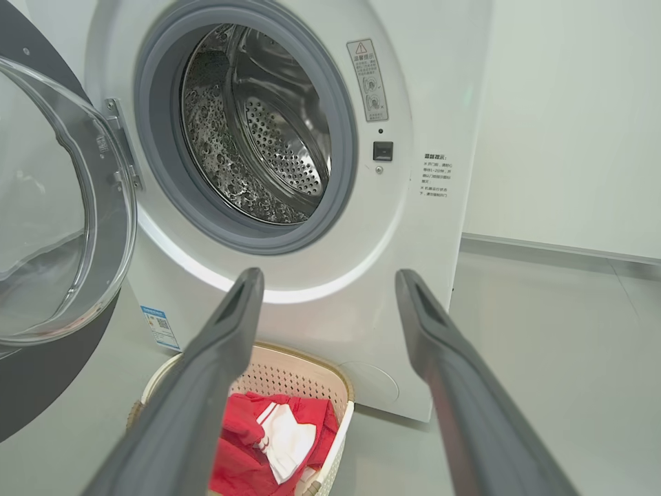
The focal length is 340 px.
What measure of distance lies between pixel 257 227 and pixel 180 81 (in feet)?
0.769

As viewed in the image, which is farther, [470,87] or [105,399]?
[105,399]

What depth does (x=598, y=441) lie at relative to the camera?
0.537m

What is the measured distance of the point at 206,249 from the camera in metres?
0.546

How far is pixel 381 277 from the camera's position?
0.433 meters

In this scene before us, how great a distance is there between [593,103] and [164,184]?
96.5 centimetres

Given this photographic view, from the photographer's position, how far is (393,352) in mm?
486

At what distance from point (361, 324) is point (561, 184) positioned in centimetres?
78.8

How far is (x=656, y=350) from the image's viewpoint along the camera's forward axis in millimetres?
720

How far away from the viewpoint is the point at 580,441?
0.536 m

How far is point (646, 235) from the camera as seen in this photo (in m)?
0.926

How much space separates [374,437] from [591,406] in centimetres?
40.4

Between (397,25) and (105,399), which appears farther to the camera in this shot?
(105,399)

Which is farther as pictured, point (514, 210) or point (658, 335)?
point (514, 210)

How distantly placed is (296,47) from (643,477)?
755 millimetres

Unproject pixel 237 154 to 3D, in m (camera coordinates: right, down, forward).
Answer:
(-0.218, -0.213, 0.795)

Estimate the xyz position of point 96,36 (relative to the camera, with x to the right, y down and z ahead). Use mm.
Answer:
(-288, -260, 417)

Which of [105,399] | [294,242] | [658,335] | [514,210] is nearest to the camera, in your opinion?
[294,242]

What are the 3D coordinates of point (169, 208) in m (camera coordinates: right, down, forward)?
(-0.257, -0.061, 0.532)

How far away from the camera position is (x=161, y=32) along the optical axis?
40.8 centimetres

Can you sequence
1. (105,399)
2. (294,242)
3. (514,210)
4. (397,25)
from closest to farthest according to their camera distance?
(397,25), (294,242), (105,399), (514,210)

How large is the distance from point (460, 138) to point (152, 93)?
38.9 cm

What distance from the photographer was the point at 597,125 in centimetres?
85.9
